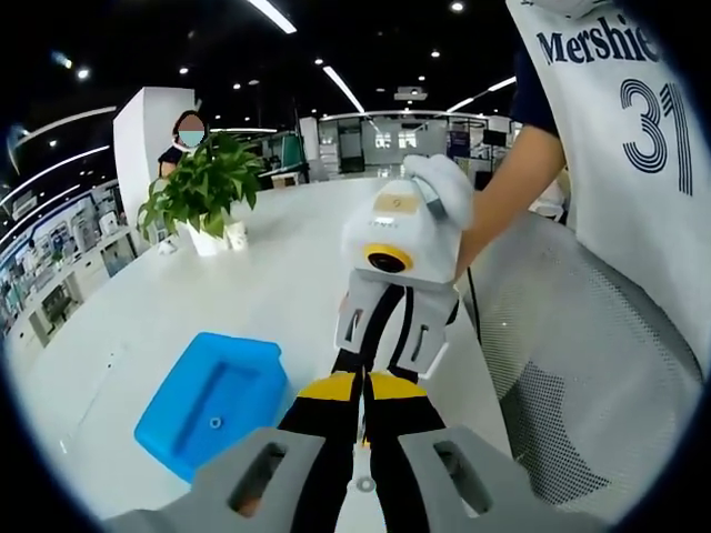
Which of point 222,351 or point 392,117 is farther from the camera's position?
point 392,117

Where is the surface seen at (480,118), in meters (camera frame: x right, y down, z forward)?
(3.047, -3.826, 4.479)

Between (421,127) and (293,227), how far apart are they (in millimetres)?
5659

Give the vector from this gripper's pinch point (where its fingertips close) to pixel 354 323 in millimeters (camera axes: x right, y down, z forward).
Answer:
(-8, -17, 61)

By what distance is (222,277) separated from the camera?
46.8 centimetres

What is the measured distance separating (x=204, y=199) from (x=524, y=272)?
0.674m

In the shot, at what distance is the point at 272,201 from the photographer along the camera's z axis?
122.4 cm

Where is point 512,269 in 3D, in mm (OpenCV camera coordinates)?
(207, 0, 272)

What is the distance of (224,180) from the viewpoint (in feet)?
1.624

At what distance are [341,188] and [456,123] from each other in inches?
207.60

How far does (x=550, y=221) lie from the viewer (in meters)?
0.215

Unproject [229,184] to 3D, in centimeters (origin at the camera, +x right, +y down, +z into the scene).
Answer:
(-33.6, -21.7, 51.0)

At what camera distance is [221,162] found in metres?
0.481

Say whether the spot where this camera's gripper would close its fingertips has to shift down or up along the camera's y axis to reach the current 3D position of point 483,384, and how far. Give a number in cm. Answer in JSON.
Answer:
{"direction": "down", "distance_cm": 6.6}

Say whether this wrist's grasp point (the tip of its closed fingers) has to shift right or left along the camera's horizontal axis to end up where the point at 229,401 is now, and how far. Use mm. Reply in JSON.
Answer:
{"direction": "left", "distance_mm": 151}

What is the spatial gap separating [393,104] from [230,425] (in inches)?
247.15

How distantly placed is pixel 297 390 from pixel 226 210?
497mm

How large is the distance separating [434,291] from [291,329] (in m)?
0.225

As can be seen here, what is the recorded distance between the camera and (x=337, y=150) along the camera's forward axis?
5319mm

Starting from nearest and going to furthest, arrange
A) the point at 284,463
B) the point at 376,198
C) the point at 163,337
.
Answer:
the point at 284,463 < the point at 376,198 < the point at 163,337

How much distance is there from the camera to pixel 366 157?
537.4 cm

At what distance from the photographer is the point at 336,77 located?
3.309 m

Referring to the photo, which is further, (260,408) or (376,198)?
(260,408)

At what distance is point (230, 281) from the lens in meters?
0.450

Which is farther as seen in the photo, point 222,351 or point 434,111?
point 434,111

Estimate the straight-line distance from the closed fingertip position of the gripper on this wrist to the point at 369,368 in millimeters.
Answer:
55

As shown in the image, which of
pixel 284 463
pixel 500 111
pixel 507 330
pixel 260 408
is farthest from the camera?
pixel 500 111
